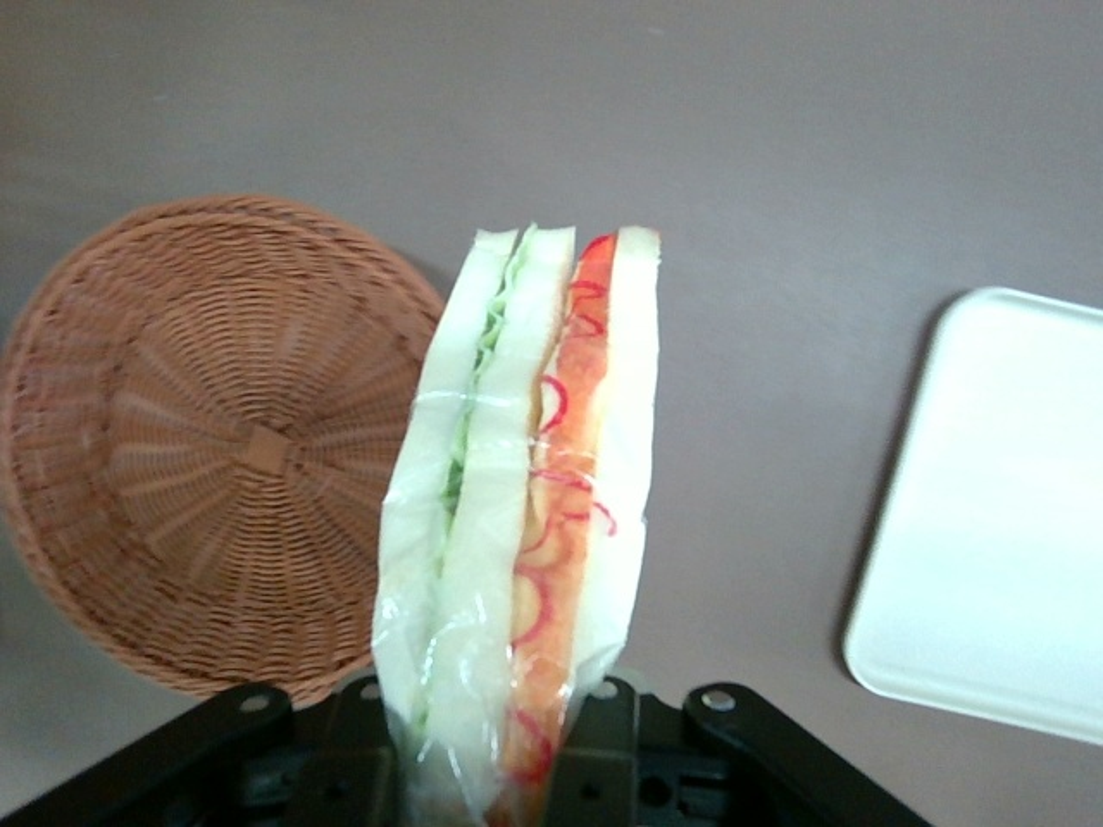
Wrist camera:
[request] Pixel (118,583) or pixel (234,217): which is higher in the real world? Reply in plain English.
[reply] It's pixel (234,217).
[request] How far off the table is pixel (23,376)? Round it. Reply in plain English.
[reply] It's 5 centimeters up.
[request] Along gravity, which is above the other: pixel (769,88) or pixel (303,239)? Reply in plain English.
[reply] It's pixel (303,239).
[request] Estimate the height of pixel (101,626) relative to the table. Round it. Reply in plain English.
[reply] It's 5 centimeters up.
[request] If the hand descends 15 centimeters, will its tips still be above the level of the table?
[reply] Yes.
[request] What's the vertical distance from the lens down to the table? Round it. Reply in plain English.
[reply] The camera is at 42 centimeters.
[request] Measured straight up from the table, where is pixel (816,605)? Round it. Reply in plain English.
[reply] Its height is 0 centimeters.
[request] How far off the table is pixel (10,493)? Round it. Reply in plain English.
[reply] Its height is 5 centimeters.
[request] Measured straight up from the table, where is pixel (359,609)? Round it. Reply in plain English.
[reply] It's 2 centimeters up.
